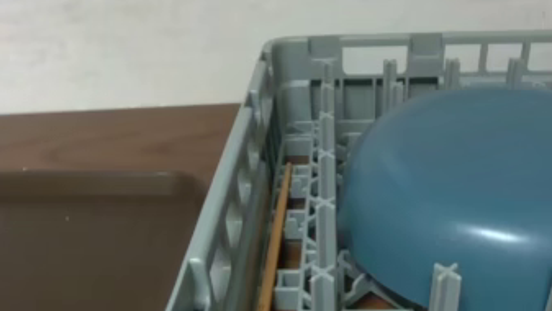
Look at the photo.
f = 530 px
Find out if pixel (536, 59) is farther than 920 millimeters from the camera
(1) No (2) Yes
(1) No
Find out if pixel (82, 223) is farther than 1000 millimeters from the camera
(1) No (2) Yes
(1) No
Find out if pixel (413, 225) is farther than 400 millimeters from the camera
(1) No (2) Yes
(1) No
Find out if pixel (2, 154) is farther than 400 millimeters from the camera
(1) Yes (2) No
(1) Yes
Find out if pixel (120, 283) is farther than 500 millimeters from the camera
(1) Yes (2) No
(2) No
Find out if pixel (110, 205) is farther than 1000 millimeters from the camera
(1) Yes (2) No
(2) No
